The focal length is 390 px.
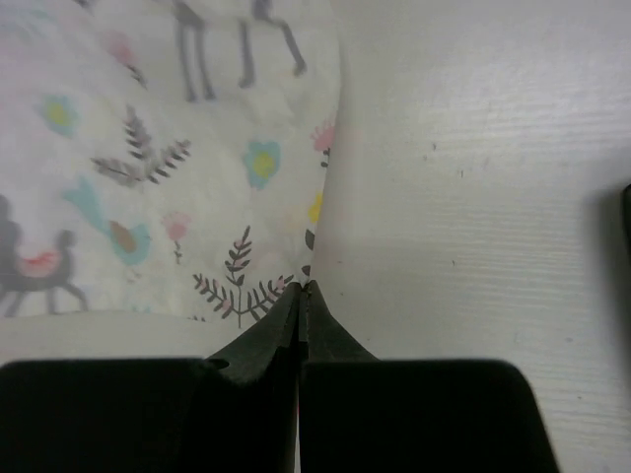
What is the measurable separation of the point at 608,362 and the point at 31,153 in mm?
362

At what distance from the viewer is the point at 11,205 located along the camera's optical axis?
27.1 centimetres

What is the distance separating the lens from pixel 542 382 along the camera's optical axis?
0.626 feet

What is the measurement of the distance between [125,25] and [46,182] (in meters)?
0.119

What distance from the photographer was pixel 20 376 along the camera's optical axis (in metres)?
0.033

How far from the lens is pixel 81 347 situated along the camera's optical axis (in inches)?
10.84

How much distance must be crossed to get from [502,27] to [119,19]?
20.8 cm

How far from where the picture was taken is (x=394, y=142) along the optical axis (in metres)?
0.199

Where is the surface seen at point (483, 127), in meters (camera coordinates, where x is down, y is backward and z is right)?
(-0.054, -0.187, 0.080)

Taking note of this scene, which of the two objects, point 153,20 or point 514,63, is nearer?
point 514,63

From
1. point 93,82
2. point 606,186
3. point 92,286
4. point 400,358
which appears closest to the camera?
point 606,186

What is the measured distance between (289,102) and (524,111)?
11.3 centimetres

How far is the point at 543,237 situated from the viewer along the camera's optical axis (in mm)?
185

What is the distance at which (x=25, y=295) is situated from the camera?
0.280 m

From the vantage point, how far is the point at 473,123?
18.8 cm

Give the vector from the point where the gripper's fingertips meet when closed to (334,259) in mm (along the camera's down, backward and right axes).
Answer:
(-8, -64, 15)

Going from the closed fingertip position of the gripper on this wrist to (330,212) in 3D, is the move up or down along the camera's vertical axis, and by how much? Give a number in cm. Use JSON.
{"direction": "up", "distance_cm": 3.4}

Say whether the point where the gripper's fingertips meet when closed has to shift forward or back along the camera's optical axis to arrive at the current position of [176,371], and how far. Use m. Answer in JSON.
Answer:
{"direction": "back", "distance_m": 0.116}

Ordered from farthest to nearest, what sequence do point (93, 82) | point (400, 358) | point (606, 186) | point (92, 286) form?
point (92, 286), point (93, 82), point (400, 358), point (606, 186)

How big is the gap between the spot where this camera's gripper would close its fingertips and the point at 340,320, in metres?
0.073

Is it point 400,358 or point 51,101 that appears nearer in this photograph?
point 400,358

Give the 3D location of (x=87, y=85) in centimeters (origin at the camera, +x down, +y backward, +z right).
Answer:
(-9.7, -24.1, -14.4)

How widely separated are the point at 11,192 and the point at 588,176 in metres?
0.351

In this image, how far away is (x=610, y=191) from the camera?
175 millimetres

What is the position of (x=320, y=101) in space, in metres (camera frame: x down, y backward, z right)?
(-0.069, -0.195, 0.002)

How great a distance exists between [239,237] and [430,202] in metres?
0.104
